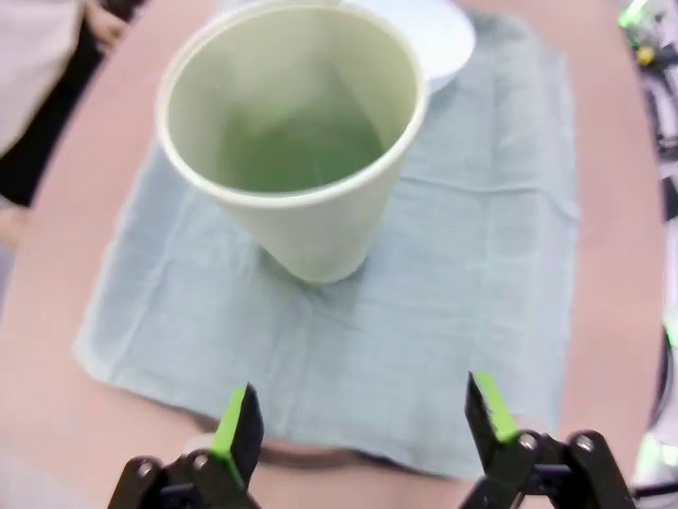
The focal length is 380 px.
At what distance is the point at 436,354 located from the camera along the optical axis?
242mm

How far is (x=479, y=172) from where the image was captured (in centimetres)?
27.3

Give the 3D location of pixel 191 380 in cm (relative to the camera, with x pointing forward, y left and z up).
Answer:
(23.6, 9.8, -8.0)

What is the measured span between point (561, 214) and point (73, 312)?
0.40 m

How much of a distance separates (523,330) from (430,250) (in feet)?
0.28

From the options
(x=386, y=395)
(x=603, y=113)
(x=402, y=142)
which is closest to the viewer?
(x=402, y=142)

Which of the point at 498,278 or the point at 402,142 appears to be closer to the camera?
the point at 402,142

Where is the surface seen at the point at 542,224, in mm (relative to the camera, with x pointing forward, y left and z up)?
(249, -146, 26)

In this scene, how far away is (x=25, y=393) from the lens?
9.64 inches

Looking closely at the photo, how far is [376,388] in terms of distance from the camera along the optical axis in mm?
242

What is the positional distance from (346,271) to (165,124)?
151mm

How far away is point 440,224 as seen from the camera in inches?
10.47

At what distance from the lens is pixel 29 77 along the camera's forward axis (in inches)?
13.59

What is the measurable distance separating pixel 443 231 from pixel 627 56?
1.199ft

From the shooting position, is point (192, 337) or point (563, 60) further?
point (563, 60)

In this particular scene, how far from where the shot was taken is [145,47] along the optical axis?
33.5 centimetres

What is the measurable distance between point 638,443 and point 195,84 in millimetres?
385

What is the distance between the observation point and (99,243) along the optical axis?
0.28m

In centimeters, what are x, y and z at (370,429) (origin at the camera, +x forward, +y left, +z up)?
(23.2, -2.0, -10.9)

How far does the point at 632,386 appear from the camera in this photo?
0.24m

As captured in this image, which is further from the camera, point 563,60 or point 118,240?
point 563,60

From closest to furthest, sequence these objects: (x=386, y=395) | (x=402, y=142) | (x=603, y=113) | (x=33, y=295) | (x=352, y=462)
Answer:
(x=402, y=142) < (x=352, y=462) < (x=386, y=395) < (x=33, y=295) < (x=603, y=113)

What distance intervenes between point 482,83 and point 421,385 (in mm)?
253
